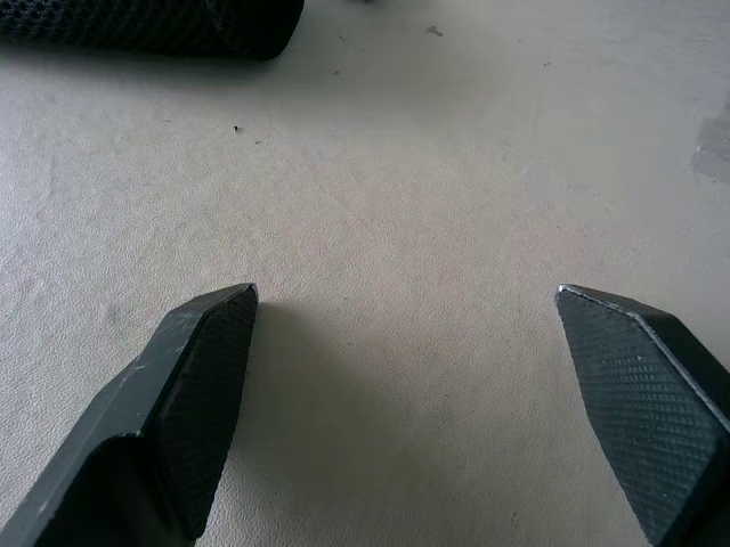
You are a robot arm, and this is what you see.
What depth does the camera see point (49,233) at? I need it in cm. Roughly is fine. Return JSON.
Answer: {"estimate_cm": 11}
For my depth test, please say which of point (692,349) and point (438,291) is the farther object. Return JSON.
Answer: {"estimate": "point (438,291)"}
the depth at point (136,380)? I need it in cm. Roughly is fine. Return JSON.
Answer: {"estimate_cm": 6}
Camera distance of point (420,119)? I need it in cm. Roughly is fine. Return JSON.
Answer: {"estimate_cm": 14}
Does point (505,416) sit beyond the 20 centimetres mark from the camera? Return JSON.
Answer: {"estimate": false}
